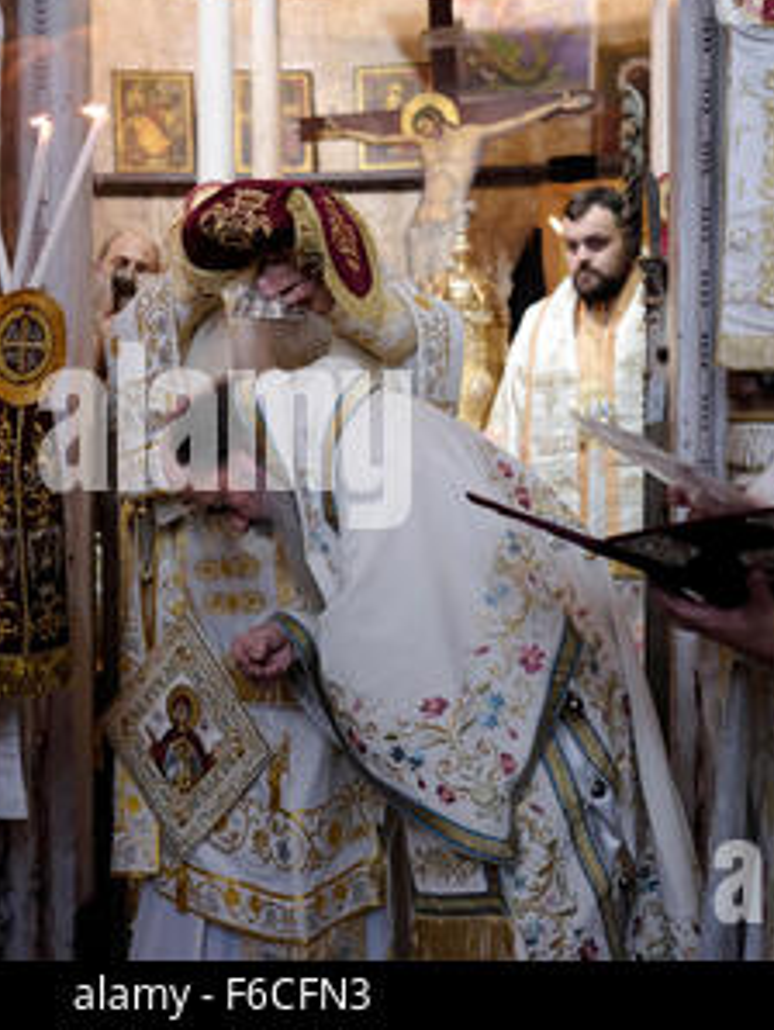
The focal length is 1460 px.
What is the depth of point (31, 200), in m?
2.69
